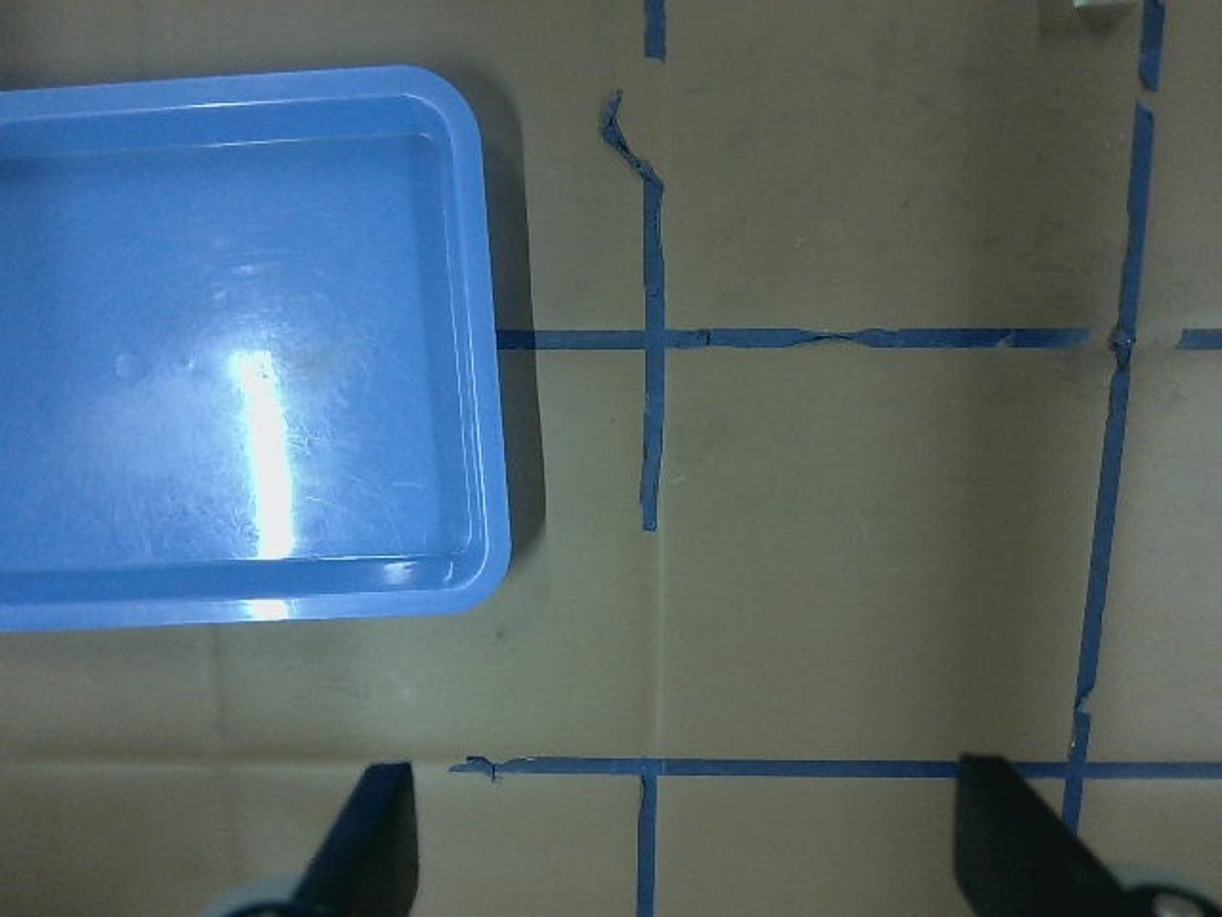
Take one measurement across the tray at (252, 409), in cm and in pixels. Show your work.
Physical size ≈ 26.2 cm
Edge pixels: (234, 77), (256, 617)
Size in pixels = √((256 - 234)² + (617 - 77)²) = 540 px
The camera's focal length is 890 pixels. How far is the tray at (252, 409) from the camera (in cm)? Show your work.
Distance = focal length × physical size / size in pixels = 890 × 26.2 / 540 = 43.2 cm
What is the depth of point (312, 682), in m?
0.499
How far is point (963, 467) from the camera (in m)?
0.465
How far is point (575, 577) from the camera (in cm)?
48.2
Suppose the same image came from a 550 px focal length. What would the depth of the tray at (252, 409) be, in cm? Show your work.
Distance = focal length × physical size / size in pixels = 550 × 26.2 / 540 = 26.7 cm
